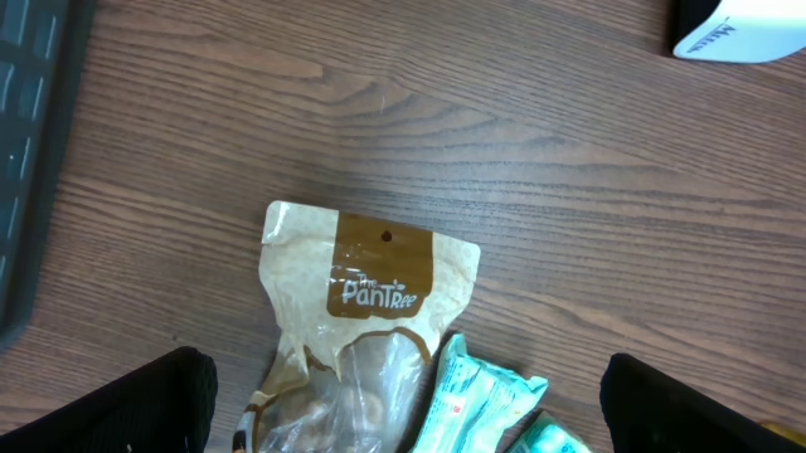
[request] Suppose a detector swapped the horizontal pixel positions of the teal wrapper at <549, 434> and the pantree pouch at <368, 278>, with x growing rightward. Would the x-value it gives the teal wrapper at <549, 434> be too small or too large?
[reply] too small
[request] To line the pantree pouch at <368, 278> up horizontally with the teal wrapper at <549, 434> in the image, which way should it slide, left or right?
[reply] right
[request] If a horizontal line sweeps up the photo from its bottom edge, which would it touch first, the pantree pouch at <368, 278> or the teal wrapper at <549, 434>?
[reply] the teal wrapper
